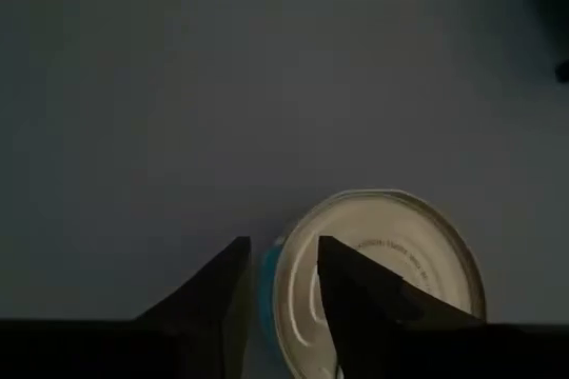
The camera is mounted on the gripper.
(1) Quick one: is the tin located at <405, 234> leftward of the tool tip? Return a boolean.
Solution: False
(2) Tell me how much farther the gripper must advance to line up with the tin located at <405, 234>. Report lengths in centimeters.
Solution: 2.3 centimeters.
